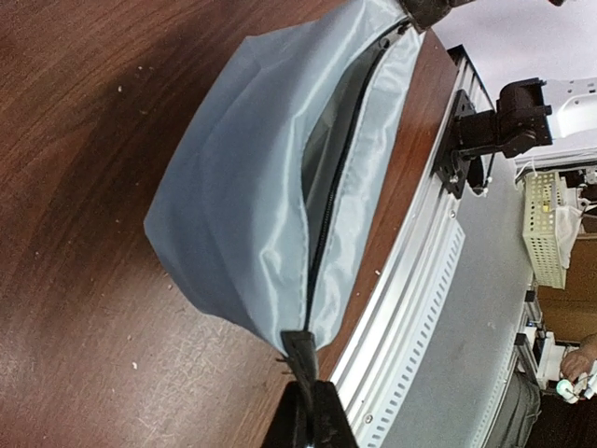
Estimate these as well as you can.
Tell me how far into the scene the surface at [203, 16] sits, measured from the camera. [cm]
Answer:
approx. 20.3 centimeters
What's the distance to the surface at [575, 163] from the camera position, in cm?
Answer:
approx. 49.7 centimeters
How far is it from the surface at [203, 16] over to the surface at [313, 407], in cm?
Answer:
approx. 27.0 centimeters
